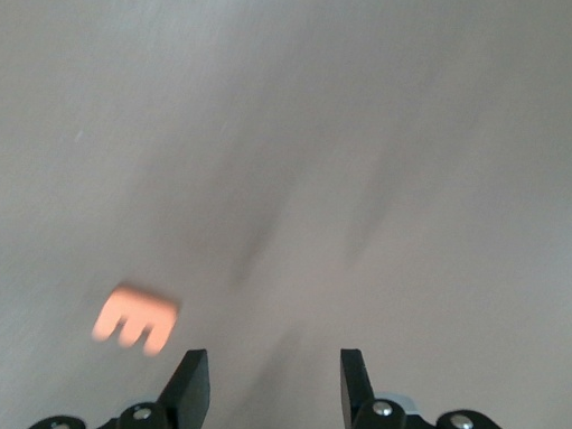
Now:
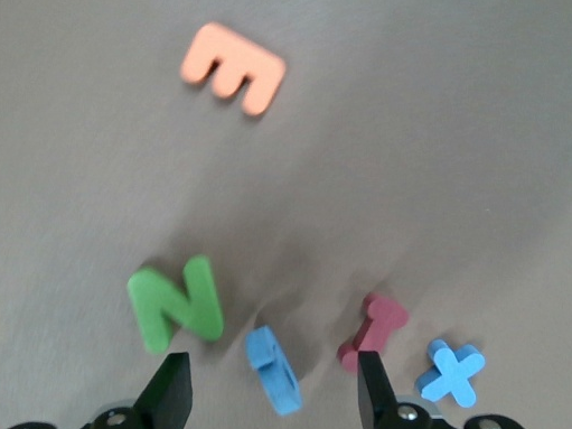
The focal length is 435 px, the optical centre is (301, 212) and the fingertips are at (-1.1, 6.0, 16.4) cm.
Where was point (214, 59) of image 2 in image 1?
[120, 319]
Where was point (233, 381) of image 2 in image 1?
out of view
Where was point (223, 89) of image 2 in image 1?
[127, 340]
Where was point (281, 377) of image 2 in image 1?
out of view
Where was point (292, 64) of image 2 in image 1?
[183, 306]
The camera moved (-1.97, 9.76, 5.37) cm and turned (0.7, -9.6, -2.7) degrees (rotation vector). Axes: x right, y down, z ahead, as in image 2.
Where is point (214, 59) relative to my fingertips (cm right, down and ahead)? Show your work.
Match in image 1: (120, 319)
Lens distortion: small
With the camera's turn undone = (120, 319) rotated by (-0.7, 9.6, 2.7) degrees = (196, 312)
Parallax in y = 312 − 59 = 253 px
Pixels from centre = 312 − 212 = 100 px
Depth = (focal length × move down − pixels from centre × move ahead) ÷ parallax = (435 × 9.76 − 100 × 5.37) ÷ 253 = (4245.6 − 537) ÷ 253 = 3708.6 ÷ 253 = 14.7 cm
Right of the camera = (x − centre x) × depth ÷ focal length = (214 − 301) × 14.7 ÷ 435 = -2.9 cm
Down from the camera = (y − centre y) × depth ÷ focal length = (59 − 212) × 14.7 ÷ 435 = -5.2 cm
Offset = (right, down, depth) − fingertips = (-2.9, -5.2, 14.7) − (-1.1, 6.0, 16.4) = (-1.8, -11.2, -1.7) cm
Is that point where the fingertips would close? no
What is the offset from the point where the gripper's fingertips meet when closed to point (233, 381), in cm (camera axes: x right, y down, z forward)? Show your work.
Match in image 1: out of view, so can't triangulate
Depth by eye ≈ 17.3 cm
Right of the camera = (x − centre x) × depth ÷ focal length = (233 − 301) × 17.3 ÷ 435 = -2.7 cm
Down from the camera = (y − centre y) × depth ÷ focal length = (381 − 212) × 17.3 ÷ 435 = 6.7 cm
Offset = (right, down, depth) − fingertips = (-2.7, 6.7, 17.3) − (-1.1, 6.0, 16.4) = (-1.6, 0.7, 0.9) cm
Is that point where the fingertips would close? maybe
